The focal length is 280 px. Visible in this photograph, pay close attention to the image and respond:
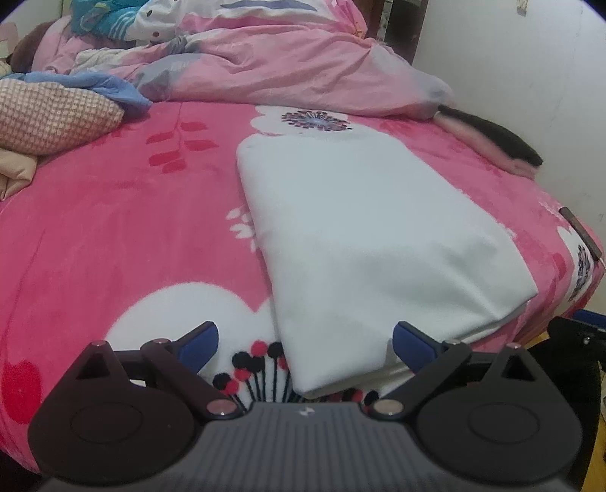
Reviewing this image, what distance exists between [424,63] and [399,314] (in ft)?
7.470

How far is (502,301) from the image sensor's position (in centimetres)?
20.0

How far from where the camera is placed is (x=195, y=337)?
0.117 meters

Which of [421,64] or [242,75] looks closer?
[242,75]

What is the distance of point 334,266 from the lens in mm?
172

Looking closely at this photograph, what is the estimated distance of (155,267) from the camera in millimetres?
191

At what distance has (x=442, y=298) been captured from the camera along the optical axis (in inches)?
7.28

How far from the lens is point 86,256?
0.184m

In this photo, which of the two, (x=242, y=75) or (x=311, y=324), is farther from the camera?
(x=242, y=75)

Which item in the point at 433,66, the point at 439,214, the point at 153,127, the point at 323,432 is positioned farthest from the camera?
the point at 433,66

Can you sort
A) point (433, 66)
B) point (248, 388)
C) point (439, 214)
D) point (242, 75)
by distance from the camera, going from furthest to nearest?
1. point (433, 66)
2. point (242, 75)
3. point (439, 214)
4. point (248, 388)

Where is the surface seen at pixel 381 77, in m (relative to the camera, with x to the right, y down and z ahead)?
(0.191, -0.457, 0.587)

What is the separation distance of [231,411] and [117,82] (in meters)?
0.596

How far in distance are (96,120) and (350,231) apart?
0.479 m

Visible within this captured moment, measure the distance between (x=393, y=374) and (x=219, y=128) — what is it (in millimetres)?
437

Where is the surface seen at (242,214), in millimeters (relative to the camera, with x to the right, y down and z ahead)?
(-57, -41, 253)

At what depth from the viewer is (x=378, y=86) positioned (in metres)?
0.584

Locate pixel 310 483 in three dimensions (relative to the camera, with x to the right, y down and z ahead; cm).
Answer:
(0.1, 4.0, 3.9)

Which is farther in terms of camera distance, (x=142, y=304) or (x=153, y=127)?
(x=153, y=127)

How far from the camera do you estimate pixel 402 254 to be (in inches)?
7.33

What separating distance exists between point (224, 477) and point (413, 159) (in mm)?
359

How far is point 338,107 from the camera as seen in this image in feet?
1.842

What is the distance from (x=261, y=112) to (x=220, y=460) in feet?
1.872
